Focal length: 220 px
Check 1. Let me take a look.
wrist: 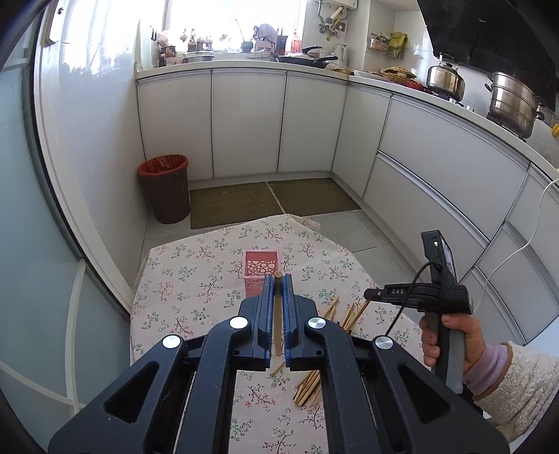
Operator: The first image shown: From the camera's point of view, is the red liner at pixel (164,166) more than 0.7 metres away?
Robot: yep
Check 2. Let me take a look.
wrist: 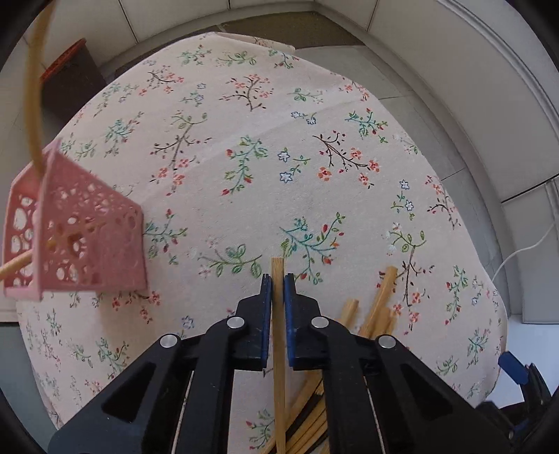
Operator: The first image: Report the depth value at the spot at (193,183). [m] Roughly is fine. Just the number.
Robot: 1.24
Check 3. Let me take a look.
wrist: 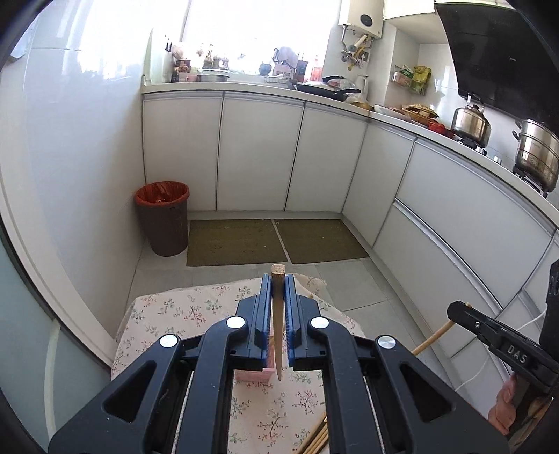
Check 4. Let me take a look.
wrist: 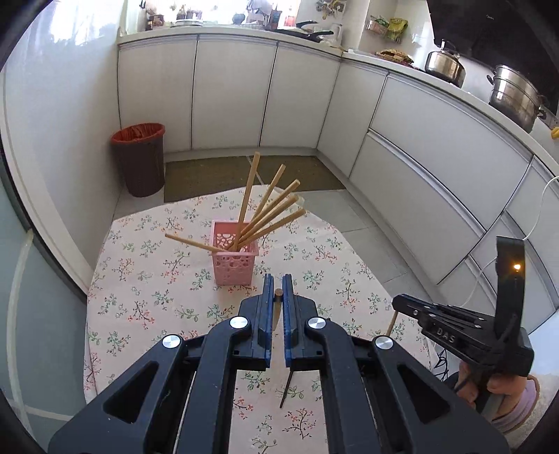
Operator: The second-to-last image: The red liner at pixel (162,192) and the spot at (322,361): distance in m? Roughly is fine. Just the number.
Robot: 1.09
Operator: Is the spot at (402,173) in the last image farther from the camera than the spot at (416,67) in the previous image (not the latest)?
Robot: nope
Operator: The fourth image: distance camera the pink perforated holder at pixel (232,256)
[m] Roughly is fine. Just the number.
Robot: 0.33
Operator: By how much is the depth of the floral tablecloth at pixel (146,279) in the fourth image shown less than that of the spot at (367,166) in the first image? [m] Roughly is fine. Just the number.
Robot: 0.76
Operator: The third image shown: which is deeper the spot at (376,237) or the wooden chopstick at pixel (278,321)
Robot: spot at (376,237)
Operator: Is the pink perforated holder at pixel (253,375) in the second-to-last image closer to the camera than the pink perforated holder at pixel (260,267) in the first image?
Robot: yep
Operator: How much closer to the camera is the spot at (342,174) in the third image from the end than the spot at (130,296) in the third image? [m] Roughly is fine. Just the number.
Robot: 0.56
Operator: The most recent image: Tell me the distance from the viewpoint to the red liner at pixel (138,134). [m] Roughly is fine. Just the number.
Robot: 0.82
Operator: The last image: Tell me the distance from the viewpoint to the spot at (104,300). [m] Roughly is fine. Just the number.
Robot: 0.30
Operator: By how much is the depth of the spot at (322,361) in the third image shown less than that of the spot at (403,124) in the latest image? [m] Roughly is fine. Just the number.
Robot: 0.66
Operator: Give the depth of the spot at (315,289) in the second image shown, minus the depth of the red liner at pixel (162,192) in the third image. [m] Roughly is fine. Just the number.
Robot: -0.81
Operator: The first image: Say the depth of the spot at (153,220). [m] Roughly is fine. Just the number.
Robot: 1.03
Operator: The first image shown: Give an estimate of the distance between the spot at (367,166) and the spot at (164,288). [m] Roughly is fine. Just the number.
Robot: 1.13
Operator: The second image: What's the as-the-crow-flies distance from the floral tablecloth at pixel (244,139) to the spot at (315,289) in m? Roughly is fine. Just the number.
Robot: 0.13
